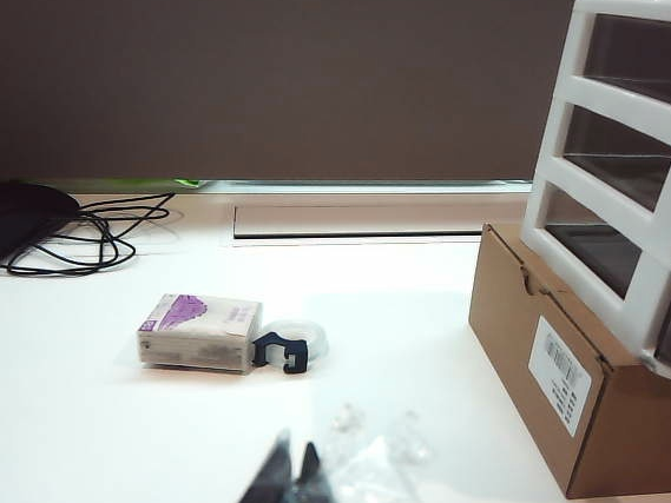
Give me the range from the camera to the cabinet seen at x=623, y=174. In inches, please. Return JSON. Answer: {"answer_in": 11.0}
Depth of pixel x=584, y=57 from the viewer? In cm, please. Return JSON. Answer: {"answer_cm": 30.0}
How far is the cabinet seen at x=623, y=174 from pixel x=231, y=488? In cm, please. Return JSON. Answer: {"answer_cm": 26.2}
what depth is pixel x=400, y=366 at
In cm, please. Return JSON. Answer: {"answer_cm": 37.8}
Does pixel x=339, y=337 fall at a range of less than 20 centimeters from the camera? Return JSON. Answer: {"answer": false}
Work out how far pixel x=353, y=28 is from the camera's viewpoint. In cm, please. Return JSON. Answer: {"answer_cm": 57.2}
